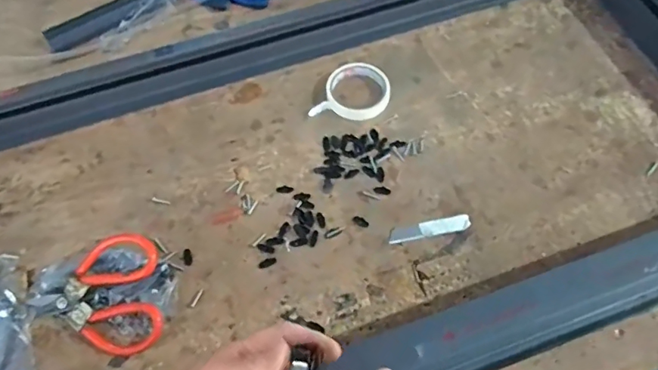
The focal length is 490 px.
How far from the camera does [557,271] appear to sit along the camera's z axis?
52.0 centimetres

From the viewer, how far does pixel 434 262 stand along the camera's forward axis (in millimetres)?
602

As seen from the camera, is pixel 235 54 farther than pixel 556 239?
Yes

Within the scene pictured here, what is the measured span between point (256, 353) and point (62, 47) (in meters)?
0.65

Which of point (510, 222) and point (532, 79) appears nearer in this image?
point (510, 222)

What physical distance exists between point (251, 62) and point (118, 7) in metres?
0.24

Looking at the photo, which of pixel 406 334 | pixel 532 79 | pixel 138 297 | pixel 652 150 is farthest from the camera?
pixel 532 79

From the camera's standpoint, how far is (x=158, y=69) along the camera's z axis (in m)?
0.70

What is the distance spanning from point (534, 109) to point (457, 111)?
0.356 ft

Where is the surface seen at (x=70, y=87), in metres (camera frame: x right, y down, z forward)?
(-0.360, -0.135, 0.682)

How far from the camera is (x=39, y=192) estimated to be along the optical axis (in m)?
0.67

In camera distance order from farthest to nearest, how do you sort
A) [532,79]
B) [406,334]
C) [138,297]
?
[532,79] > [138,297] > [406,334]

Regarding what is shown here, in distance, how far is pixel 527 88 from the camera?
2.355 ft

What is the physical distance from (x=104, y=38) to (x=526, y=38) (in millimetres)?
669

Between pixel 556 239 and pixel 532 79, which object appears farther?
pixel 532 79

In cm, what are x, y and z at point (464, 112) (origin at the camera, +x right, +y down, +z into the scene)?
(19.4, -10.5, 70.5)

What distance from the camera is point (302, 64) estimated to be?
75.7 cm

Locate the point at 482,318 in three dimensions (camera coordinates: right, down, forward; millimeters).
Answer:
(160, 140, 513)

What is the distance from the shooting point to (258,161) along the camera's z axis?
0.68 m

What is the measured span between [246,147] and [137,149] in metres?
0.16

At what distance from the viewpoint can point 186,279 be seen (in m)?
0.60

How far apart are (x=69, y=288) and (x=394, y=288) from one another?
38.3cm

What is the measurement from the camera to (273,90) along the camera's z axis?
733 mm
